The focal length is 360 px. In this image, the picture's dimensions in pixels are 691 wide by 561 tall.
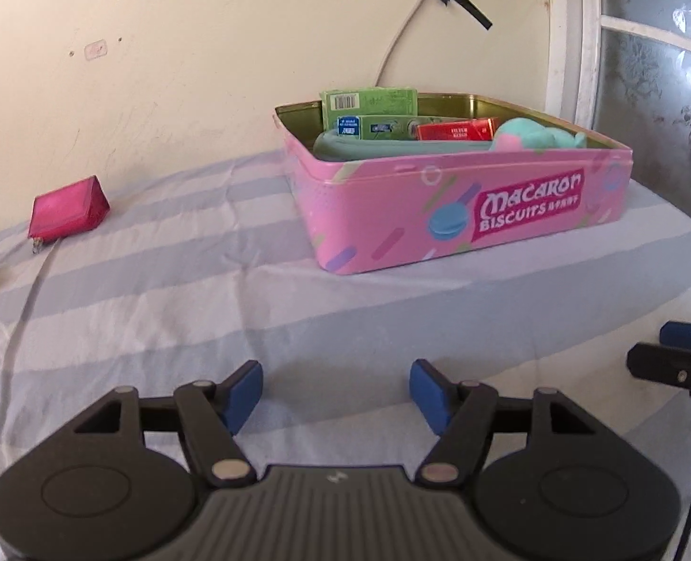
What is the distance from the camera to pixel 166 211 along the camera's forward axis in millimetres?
313

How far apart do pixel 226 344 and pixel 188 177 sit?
299mm

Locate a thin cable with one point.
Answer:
(395,42)

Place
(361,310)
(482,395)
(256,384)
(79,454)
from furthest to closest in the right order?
(361,310)
(256,384)
(482,395)
(79,454)

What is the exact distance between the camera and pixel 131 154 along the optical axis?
1.310ft

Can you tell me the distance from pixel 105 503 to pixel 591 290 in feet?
0.827

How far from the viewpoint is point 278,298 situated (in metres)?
0.201

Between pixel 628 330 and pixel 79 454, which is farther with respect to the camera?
pixel 628 330

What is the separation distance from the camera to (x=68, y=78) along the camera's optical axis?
0.997 feet

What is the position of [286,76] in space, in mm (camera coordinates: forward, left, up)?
(408, 75, 268)

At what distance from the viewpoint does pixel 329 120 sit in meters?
0.391

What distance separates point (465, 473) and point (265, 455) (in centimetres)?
9.2

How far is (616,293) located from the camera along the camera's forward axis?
0.615 feet

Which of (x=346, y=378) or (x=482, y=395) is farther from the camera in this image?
(x=346, y=378)

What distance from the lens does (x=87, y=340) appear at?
178 millimetres

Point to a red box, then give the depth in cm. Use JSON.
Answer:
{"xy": [455, 130], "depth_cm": 32.4}

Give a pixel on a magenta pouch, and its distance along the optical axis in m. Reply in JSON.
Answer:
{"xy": [69, 211], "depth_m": 0.298}

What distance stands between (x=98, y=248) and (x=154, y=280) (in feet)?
0.361

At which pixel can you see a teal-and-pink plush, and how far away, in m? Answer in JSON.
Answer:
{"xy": [534, 135], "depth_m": 0.240}

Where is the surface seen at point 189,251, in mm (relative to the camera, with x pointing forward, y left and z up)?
(251, 117, 22)

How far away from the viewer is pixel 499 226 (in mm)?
221

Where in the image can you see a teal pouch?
(391,148)
